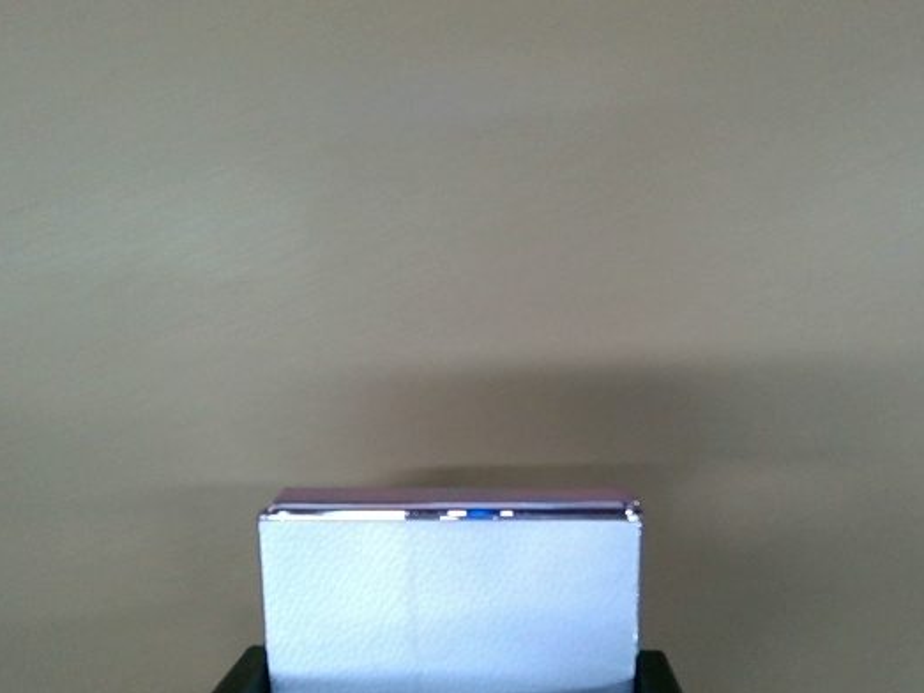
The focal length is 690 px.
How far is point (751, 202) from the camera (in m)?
0.193
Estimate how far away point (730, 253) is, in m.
0.195
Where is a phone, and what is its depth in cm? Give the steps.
Pixel: (451, 628)
Opposite edges: (269, 669), (633, 669)
Size in the image = 633 − 269 = 364 px
Physical size ≈ 7.0 cm
Distance = focal length × physical size ÷ size in the image = 690 × 7.0 ÷ 364 = 13.3 cm
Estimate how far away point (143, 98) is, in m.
0.179
